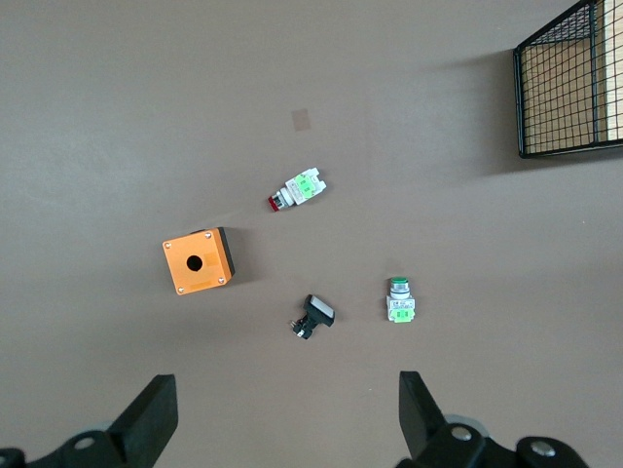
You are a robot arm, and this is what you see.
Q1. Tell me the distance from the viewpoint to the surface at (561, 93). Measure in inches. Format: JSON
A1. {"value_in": 18.3}

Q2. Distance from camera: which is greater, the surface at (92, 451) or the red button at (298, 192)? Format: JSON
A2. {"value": "red button at (298, 192)"}

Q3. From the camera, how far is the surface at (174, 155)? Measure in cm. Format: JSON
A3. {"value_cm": 55.5}

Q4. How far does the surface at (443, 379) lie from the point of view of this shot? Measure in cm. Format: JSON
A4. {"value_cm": 60.4}

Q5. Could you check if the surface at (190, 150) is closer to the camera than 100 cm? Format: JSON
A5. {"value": true}

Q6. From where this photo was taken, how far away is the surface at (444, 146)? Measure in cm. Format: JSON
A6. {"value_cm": 55.6}

